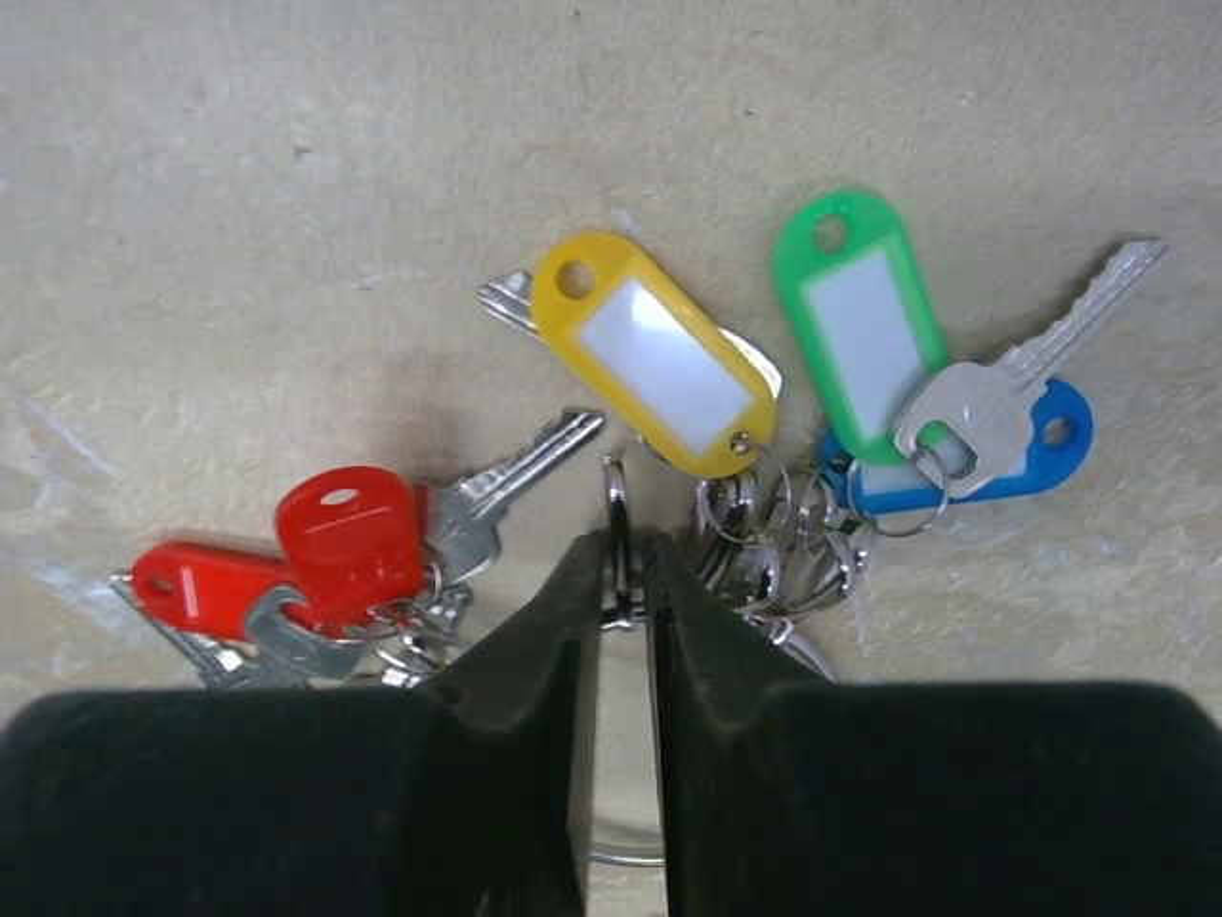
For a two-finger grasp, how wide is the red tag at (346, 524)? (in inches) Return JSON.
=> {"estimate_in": 0.9}
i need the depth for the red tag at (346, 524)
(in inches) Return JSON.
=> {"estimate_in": 5.0}
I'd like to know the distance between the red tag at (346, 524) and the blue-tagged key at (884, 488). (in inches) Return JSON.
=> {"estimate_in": 3.8}
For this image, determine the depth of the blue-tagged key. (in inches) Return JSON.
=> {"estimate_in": 5.5}
